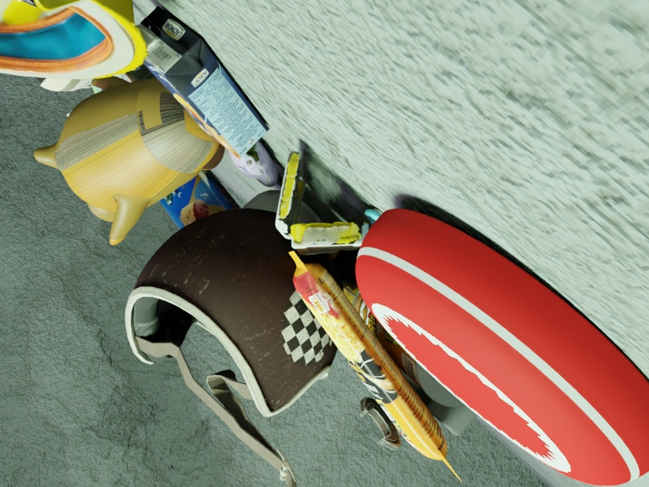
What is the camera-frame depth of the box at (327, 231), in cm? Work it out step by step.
Edges: (287, 161), (360, 247)
Real size parallel to the image plane ≈ 9.9 cm
Apparent size = √((360 − 287)² + (247 − 161)²) = 113 px
Focal length ≈ 720 px
Distance from the camera = focal length × real size / apparent size = 720 × 9.9 / 113 = 63.1 cm
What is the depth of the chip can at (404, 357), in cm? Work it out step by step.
Edges: (344, 288), (455, 407)
Real size parallel to the image plane ≈ 15.7 cm
Apparent size = √((455 − 344)² + (407 − 288)²) = 163 px
Distance from the camera = focal length × real size / apparent size = 720 × 15.7 / 163 = 69.3 cm
